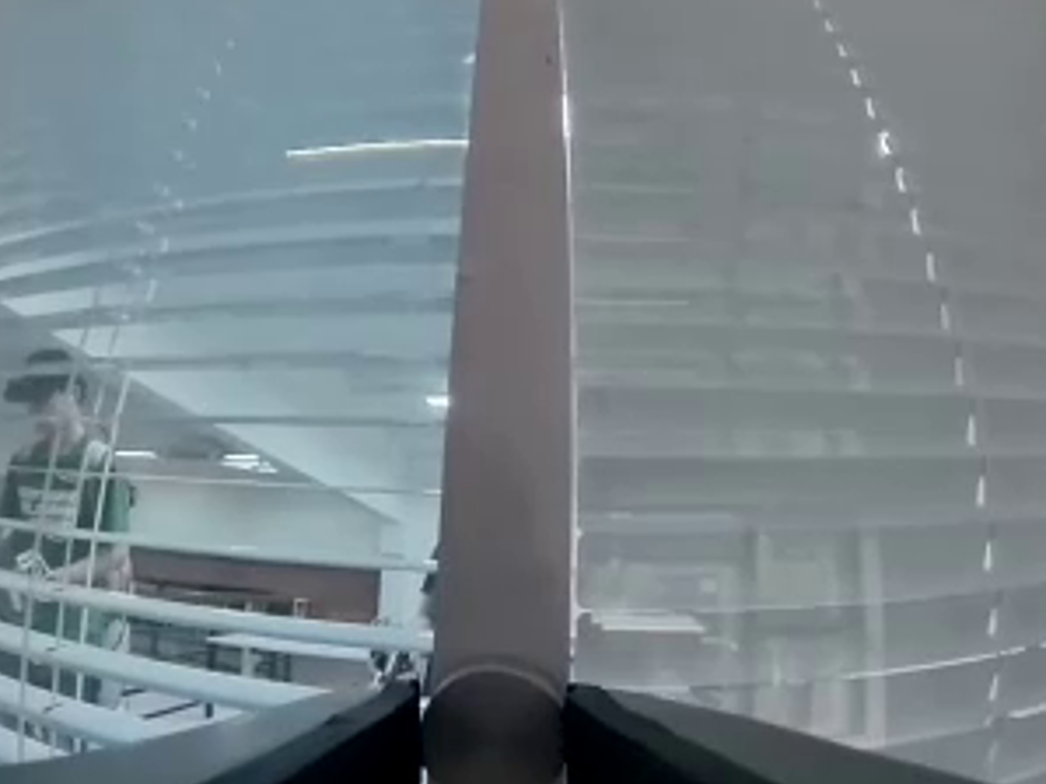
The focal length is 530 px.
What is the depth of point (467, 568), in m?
0.115
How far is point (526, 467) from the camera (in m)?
0.119
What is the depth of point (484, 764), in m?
0.103
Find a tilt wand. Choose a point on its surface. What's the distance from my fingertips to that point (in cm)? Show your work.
Where the fingertips would meet: pixel (450, 669), depth ≈ 10.7 cm
Tilt wand: pixel (505, 407), depth ≈ 12.2 cm
Forward = object depth − fingertip depth = 12.2 − 10.7 = 1.5 cm
Right of the fingertips ≈ 1.2 cm
Down from the fingertips ≈ -5.6 cm
Total distance = √(forward² + right² + down²) = √(1.5² + 1.2² + (-5.6)²) = 5.9 cm
